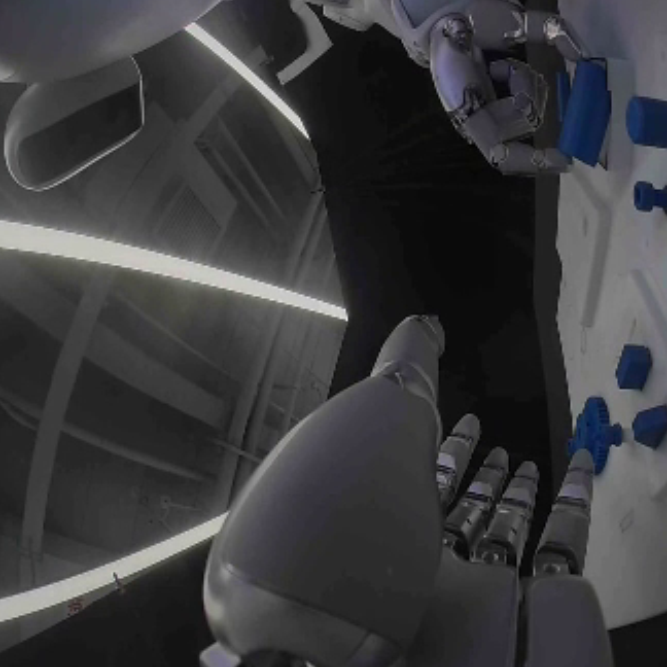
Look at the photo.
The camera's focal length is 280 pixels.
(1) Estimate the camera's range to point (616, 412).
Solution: About 14.8 centimetres
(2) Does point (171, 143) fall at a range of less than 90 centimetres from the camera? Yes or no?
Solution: No
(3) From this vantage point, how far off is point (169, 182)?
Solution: About 182.8 centimetres
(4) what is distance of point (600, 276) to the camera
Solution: About 17.7 centimetres
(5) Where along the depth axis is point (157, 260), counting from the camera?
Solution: About 135.7 centimetres
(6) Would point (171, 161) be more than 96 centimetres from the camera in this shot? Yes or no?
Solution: Yes
